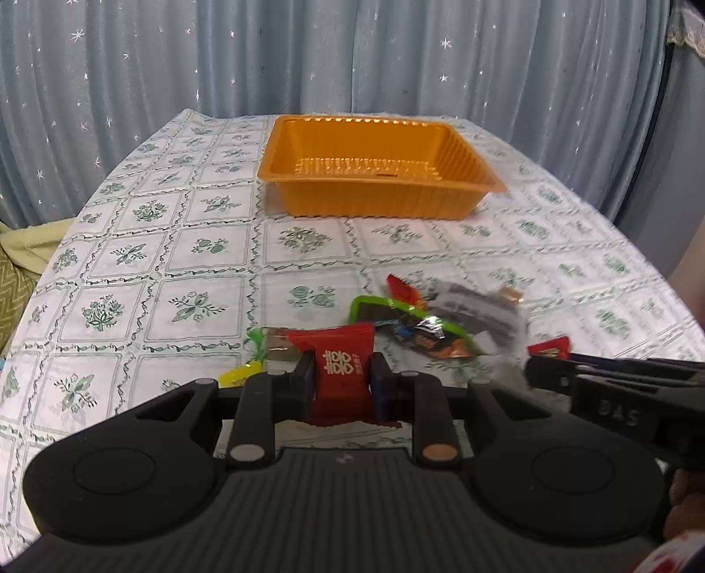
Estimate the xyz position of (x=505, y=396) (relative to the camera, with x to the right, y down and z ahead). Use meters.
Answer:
(0.047, 0.034, 0.083)

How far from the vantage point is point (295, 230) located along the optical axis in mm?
353

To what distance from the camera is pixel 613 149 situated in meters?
0.926

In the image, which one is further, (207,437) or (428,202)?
(428,202)

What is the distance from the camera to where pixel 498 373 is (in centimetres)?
22.6

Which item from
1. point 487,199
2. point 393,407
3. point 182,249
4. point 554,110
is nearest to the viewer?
point 393,407

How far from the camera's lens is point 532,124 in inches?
33.90

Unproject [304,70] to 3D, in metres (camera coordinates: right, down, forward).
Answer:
(-0.096, -0.508, 0.685)

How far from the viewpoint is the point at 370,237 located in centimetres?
34.8

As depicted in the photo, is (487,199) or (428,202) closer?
(428,202)

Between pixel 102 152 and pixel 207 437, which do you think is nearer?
pixel 207 437

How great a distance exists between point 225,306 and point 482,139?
2.143ft

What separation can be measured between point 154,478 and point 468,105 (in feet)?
3.357

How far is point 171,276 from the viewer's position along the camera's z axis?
0.287 m

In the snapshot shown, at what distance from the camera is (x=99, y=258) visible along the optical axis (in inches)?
11.84

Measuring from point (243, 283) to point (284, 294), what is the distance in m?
0.041

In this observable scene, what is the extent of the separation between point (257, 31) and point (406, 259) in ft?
2.340

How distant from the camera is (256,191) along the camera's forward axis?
40.7cm

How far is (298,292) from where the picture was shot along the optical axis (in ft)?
0.926

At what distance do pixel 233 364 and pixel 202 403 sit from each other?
15.3 cm

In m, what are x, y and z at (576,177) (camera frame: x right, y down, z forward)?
(0.977, -0.424, 1.081)

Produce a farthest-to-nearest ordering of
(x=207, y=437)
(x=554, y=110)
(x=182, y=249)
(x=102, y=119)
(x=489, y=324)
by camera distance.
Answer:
(x=554, y=110), (x=102, y=119), (x=182, y=249), (x=489, y=324), (x=207, y=437)

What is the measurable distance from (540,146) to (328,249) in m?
0.951
